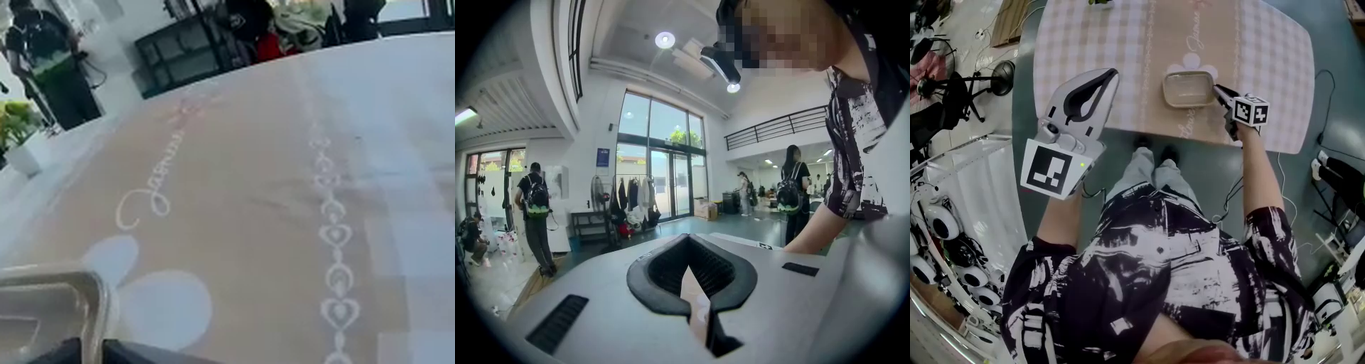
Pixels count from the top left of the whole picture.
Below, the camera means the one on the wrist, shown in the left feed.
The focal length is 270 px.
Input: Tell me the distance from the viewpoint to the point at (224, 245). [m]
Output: Roughly 0.205m.
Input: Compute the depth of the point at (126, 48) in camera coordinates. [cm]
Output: The camera is 239.4cm from the point at (126, 48).
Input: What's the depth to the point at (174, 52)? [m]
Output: I'd say 2.673m.
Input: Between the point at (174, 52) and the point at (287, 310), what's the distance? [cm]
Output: Around 291.8cm, point to point.
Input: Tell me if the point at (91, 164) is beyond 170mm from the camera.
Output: Yes
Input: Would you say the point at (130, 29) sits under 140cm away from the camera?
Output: No
